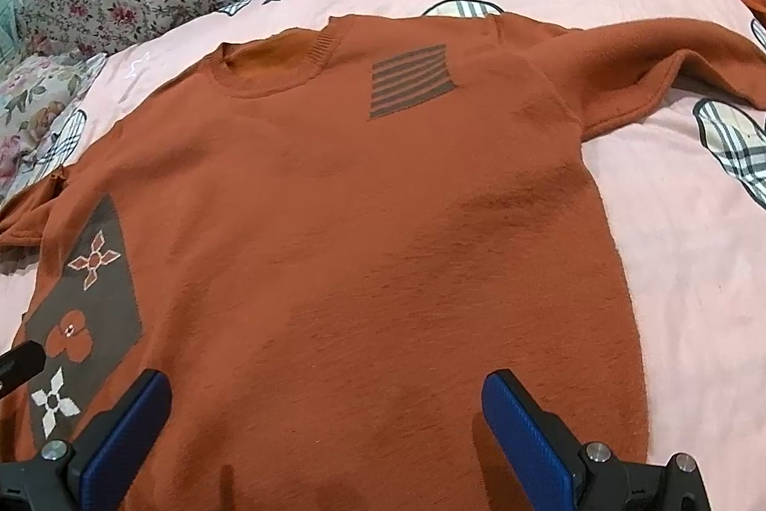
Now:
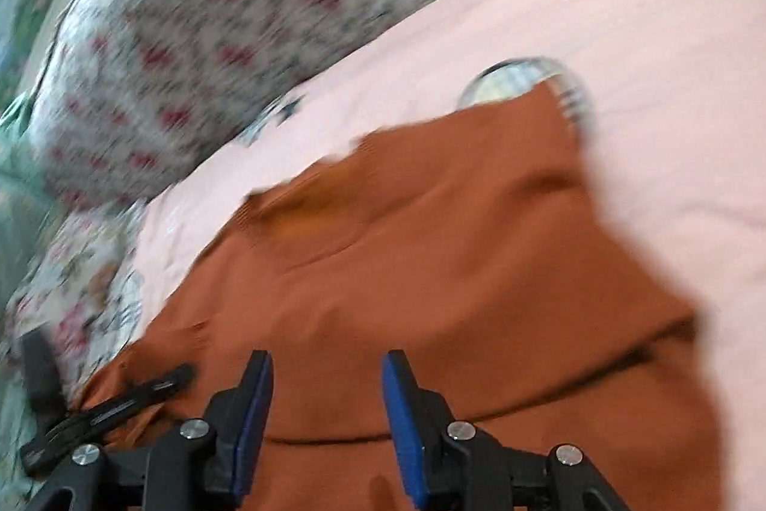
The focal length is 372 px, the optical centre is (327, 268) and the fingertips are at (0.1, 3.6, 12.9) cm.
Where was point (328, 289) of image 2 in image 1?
[274, 116]
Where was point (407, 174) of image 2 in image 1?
[367, 42]
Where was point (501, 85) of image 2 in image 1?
[461, 9]
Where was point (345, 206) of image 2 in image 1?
[307, 57]
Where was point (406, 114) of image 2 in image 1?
[377, 12]
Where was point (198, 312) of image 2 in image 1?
[143, 134]
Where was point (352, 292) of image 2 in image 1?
[294, 119]
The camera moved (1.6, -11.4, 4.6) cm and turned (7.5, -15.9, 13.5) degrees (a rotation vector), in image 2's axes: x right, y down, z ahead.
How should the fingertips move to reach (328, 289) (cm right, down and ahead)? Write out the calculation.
Match in image 1: (274, 116)
Lens distortion: too large to triangulate
Estimated depth ≈ 25.0 cm
Right of the camera = (x - centre x) · depth / focal length = (328 - 327) · 25.0 / 372 = 0.1 cm
Down from the camera = (y - centre y) · depth / focal length = (289 - 268) · 25.0 / 372 = 1.4 cm
From the fingertips = (right, down, depth) - fingertips = (0.1, 1.4, 25.0) - (0.1, 3.6, 12.9) = (0.0, -2.2, 12.1) cm
Between the fingers? no
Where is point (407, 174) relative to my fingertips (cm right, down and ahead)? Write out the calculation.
Match in image 1: (367, 42)
Lens distortion: too large to triangulate
Estimated depth ≈ 26.3 cm
Right of the camera ≈ 5.9 cm
Down from the camera ≈ -7.0 cm
From the fingertips = (right, down, depth) - fingertips = (5.9, -7.0, 26.3) - (0.1, 3.6, 12.9) = (5.8, -10.6, 13.4) cm
Between the fingers? no
